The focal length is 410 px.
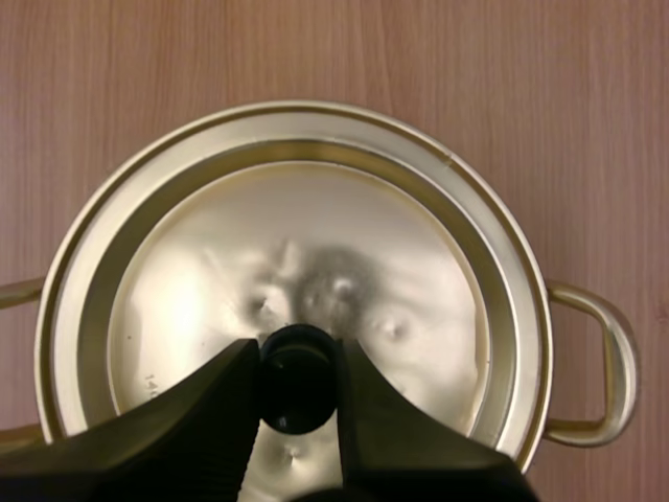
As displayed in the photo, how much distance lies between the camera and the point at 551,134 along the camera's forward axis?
8.46 inches

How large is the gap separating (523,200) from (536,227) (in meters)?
0.016

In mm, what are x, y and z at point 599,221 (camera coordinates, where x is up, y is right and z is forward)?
(16, 138, 217)

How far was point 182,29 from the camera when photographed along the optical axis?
0.205 meters

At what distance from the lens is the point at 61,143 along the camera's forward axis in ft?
0.665

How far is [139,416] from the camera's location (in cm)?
7.3

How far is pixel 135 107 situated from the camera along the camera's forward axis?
0.204 m

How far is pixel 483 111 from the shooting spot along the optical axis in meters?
0.213

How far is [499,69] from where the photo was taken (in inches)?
8.38

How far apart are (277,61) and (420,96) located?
2.99 inches

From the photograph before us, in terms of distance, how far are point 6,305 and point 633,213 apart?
329 millimetres

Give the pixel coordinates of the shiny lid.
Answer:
[314, 230]

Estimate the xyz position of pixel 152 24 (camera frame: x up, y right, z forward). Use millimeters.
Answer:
(114, -96, 204)

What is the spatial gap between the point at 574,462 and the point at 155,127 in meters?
0.283

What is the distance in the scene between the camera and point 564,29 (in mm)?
215
